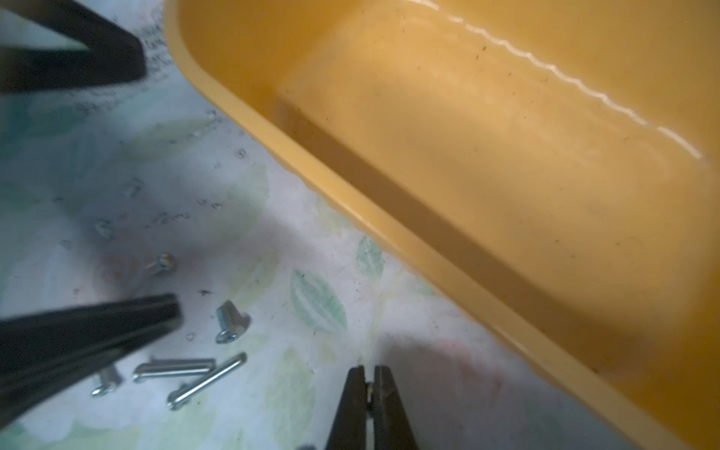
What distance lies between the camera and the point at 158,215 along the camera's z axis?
0.137m

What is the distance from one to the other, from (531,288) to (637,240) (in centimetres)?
5.8

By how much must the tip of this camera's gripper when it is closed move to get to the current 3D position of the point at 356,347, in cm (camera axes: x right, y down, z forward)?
(-0.4, -0.2, 2.1)

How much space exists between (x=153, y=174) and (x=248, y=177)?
5.5 centimetres

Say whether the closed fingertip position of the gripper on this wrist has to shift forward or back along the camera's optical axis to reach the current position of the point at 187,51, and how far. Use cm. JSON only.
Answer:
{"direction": "back", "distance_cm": 1.8}

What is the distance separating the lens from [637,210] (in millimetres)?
126

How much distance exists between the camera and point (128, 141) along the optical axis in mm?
151

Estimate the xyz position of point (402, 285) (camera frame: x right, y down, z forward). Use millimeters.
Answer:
(19, 24, 123)

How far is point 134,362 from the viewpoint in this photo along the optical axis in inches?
4.63

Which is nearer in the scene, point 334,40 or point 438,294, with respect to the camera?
point 438,294

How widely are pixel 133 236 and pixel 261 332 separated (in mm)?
86

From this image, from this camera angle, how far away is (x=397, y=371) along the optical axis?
0.370 feet

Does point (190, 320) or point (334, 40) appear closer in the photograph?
point (190, 320)

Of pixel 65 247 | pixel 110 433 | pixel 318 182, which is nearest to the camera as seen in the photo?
pixel 318 182

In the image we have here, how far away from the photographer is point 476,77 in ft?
0.498

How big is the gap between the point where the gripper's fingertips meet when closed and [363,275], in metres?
0.043

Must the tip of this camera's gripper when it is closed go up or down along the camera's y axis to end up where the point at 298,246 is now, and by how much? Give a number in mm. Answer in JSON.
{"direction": "up", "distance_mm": 44}

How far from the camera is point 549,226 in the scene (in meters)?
0.125

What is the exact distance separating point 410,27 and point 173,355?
0.719 ft

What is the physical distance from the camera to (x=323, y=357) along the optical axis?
11.5 cm

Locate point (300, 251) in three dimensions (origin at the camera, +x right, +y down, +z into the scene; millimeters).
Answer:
(-32, 9, 129)

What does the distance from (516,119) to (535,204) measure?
0.048 m

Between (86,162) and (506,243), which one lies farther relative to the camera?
(86,162)

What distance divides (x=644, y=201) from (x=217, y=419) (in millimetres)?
225

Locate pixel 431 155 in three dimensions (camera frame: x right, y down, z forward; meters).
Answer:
(0.037, -0.040, 0.139)

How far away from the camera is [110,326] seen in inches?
2.23

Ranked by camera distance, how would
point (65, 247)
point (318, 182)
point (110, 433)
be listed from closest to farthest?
1. point (318, 182)
2. point (110, 433)
3. point (65, 247)
